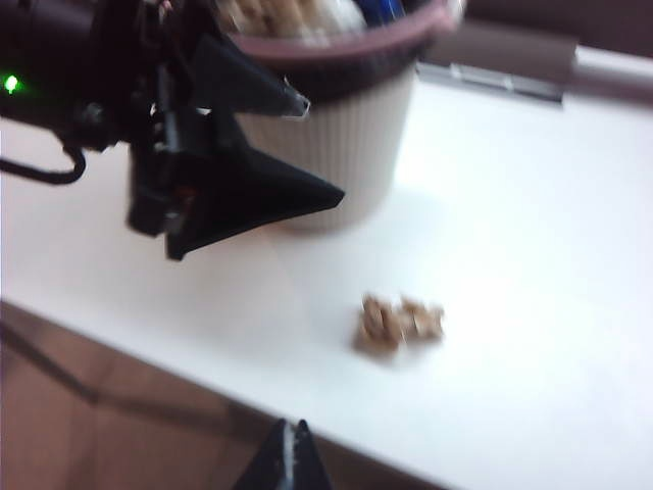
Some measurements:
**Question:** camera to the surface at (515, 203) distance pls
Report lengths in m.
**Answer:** 0.571 m

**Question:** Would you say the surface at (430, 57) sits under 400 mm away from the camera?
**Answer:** no

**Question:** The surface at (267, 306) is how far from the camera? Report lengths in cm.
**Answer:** 49.5 cm

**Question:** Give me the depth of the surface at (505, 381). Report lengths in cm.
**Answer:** 43.8 cm

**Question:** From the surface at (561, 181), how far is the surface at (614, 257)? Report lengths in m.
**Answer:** 0.122 m

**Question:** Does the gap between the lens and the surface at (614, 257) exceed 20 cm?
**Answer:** yes

